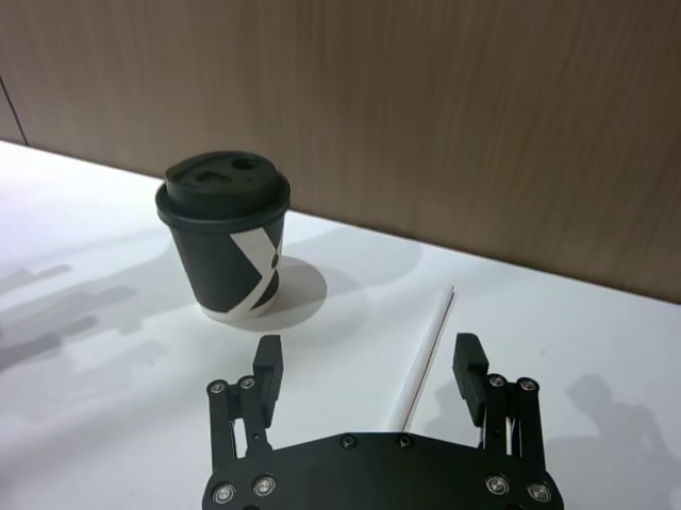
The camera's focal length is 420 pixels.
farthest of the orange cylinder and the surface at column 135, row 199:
not found
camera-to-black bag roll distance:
not in view
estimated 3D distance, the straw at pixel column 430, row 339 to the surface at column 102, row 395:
22 cm
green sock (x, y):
no green sock in this image
